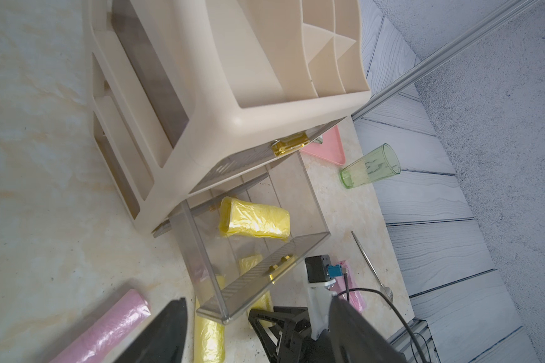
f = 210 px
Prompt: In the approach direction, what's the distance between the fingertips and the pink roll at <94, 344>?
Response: Something like 5.7 cm.

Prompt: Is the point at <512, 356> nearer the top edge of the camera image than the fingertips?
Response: No.

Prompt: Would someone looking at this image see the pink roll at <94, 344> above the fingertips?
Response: No.

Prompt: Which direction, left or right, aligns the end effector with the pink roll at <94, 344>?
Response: left

